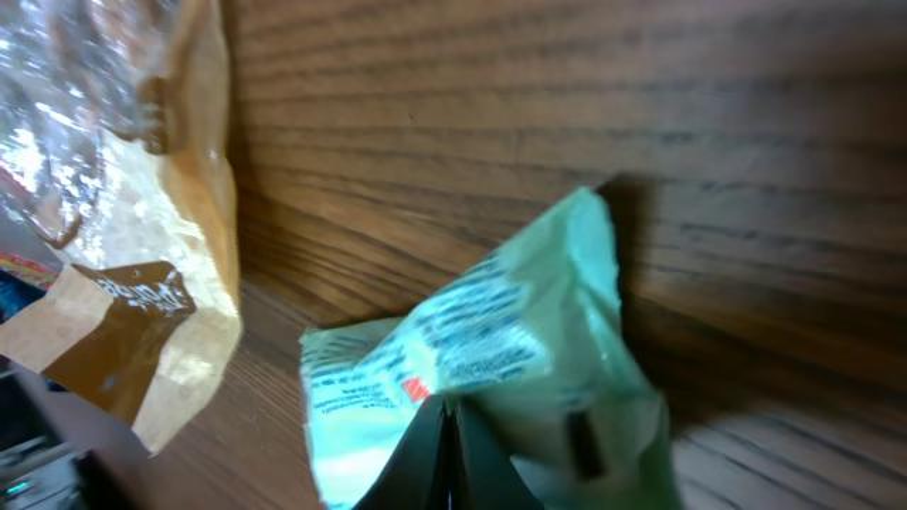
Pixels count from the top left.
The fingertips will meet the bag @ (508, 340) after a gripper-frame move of 0.011 metres right, 0.020 metres up and 0.000 metres back.
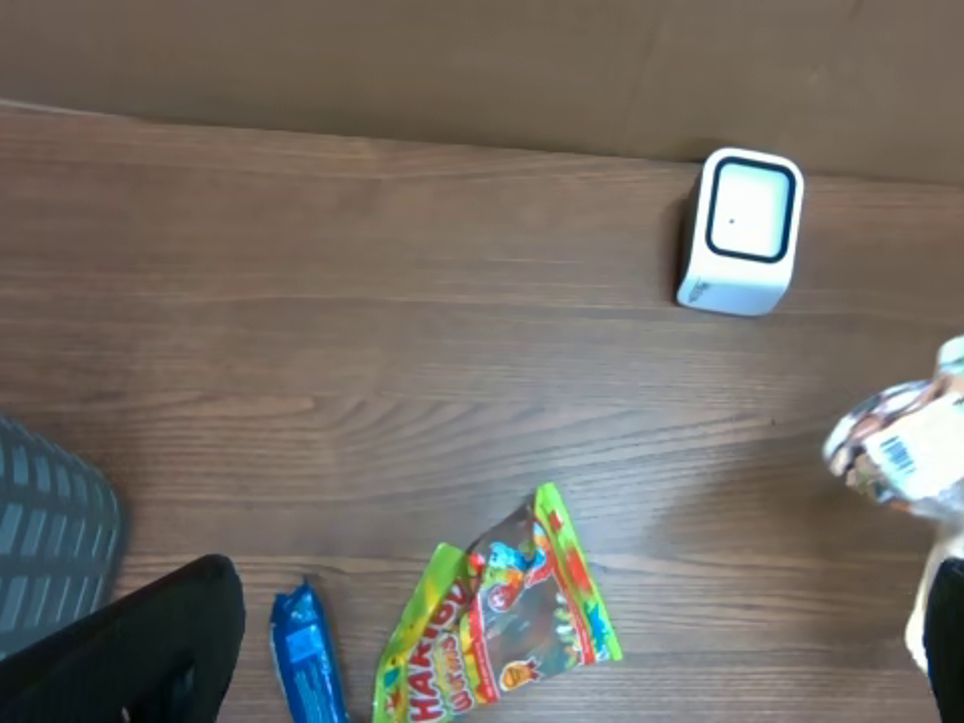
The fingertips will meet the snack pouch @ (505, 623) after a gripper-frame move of 0.051 metres left, 0.284 metres down and 0.251 metres forward.
